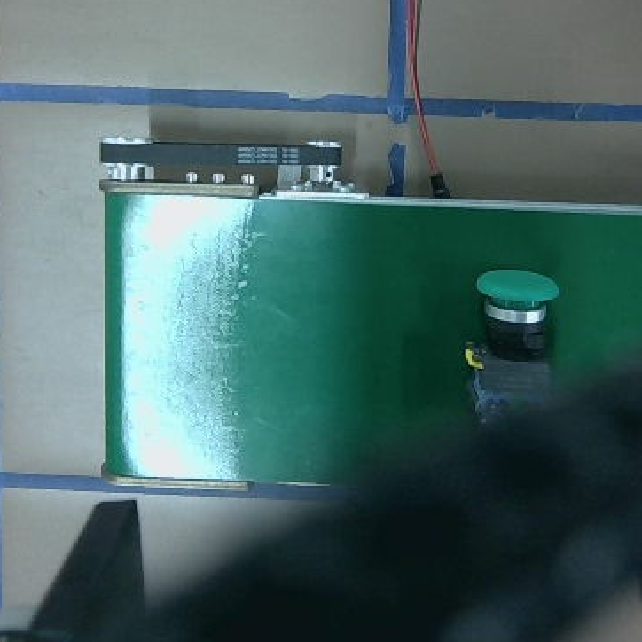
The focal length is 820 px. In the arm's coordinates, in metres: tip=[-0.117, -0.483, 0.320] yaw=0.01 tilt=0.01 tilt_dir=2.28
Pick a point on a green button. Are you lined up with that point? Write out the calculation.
Green button: pixel (511, 288)
Where the gripper would land: (384, 514)
Gap right in the image: about 0.076 m
Gap up in the image: about -0.002 m
Image right, in the arm's axes = (cos(yaw), sin(yaw)) = (cos(0.01), sin(0.01)) = (1.000, 0.010)
Image up, in the arm's axes = (-sin(yaw), cos(yaw)) = (-0.010, 1.000)
Move = gap right * image right + gap up * image up = 0.076 * (1.000, 0.010) + (-0.002) * (-0.010, 1.000) = (0.076, -0.001) m
New position = tip + move = (-0.117, -0.483) + (0.076, -0.001) = (-0.041, -0.484) m
Length of the move = sqrt(0.076^2 + (-0.001)^2) = 0.076 m
Lined up (within 0.02 m)? 0.076 >= 0.02, so no
